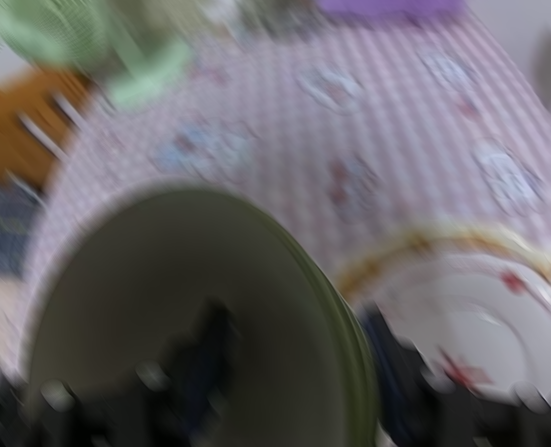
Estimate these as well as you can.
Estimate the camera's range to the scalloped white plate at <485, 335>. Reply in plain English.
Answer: Approximately 0.178 meters.
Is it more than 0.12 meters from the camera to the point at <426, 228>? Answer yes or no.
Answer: yes
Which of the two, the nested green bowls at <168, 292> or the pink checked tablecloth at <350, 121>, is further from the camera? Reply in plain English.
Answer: The pink checked tablecloth is deeper.
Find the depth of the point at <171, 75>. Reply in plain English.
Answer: Depth: 0.473 meters.
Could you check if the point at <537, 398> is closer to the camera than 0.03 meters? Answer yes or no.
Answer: no
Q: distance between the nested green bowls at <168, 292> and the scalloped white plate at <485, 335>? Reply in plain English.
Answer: That's roughly 0.194 meters.
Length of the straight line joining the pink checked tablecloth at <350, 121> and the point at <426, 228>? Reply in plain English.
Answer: 0.175 meters
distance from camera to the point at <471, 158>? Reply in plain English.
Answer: Roughly 0.281 meters.
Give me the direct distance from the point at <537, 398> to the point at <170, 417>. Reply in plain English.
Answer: My estimate is 0.094 meters.
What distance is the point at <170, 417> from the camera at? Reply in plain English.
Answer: Estimated at 0.067 meters.
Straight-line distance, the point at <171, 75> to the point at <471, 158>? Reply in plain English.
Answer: 0.443 meters
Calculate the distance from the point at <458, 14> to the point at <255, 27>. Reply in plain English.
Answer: Around 0.325 meters.
